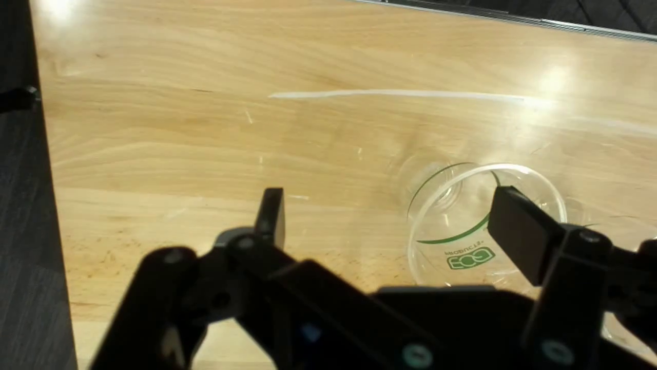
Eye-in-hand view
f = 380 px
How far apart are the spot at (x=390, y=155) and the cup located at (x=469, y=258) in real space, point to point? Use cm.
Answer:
12.8
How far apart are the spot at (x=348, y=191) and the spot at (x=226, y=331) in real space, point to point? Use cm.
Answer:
17.6
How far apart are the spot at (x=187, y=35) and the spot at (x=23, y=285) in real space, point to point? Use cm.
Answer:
143.5
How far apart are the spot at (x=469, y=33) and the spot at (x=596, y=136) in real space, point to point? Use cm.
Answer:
14.7
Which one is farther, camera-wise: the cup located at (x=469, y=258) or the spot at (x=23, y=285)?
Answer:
spot at (x=23, y=285)
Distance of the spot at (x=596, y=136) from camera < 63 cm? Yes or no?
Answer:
yes
